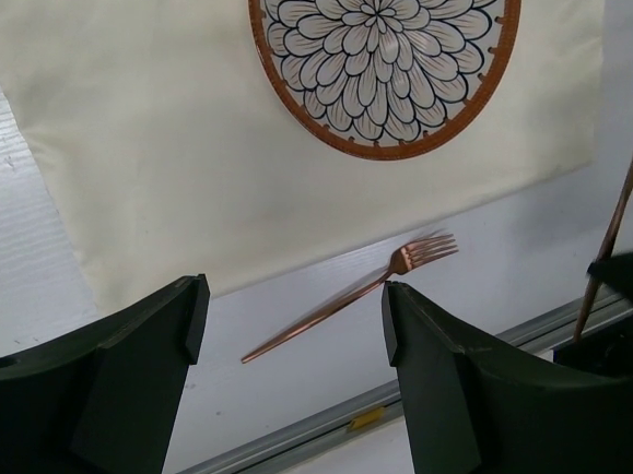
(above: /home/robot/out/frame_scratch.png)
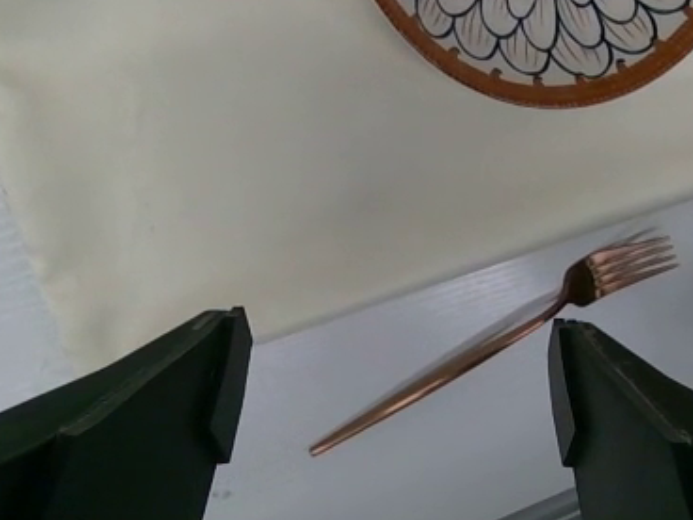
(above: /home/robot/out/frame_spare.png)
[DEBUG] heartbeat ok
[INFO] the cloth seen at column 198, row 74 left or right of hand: Left
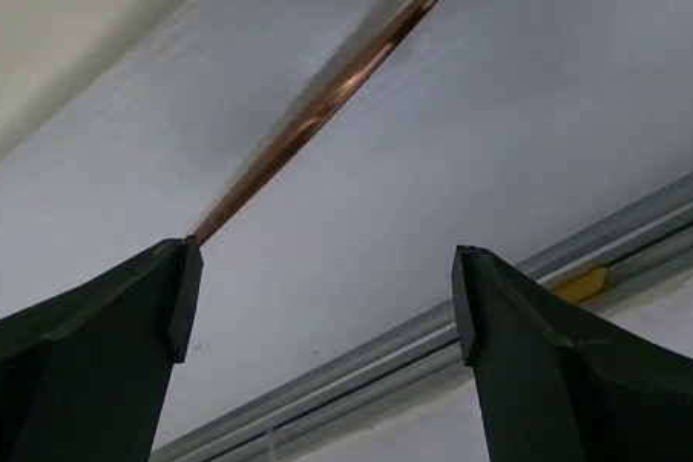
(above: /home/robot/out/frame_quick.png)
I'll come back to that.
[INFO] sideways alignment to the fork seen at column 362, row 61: Right 1 cm
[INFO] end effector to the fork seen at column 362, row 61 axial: 6 cm
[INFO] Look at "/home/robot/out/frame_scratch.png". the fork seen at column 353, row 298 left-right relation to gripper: Right
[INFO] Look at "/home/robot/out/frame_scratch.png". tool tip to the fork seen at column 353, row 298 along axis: 12 cm
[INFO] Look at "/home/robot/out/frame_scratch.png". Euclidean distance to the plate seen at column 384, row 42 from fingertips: 24 cm
